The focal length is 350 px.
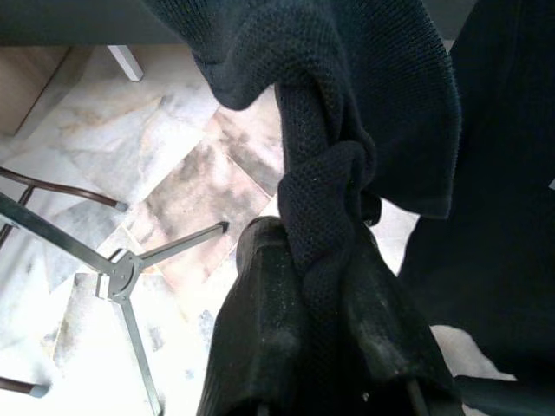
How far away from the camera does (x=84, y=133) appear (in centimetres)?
110.8

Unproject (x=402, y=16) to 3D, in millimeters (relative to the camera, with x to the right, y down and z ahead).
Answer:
(29, -46, 85)

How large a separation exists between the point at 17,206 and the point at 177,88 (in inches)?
33.55

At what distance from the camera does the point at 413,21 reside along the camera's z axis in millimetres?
86

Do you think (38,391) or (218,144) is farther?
(218,144)

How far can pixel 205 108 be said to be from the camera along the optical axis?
1.080 m

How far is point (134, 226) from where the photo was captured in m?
0.927

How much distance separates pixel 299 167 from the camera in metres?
0.063

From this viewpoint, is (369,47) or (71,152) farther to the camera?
(71,152)

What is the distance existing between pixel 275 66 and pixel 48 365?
0.989 meters

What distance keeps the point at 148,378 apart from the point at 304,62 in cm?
76.8

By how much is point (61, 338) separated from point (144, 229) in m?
0.314

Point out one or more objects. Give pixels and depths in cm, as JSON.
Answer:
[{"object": "black garment", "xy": [321, 173], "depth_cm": 6.1}]

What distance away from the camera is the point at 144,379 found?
2.195 ft

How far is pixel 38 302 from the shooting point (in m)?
0.869

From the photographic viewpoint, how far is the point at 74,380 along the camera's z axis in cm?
77.4

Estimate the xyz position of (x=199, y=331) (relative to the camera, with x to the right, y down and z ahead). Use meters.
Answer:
(-0.184, 0.278, 0.782)

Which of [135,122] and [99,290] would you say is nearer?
[99,290]
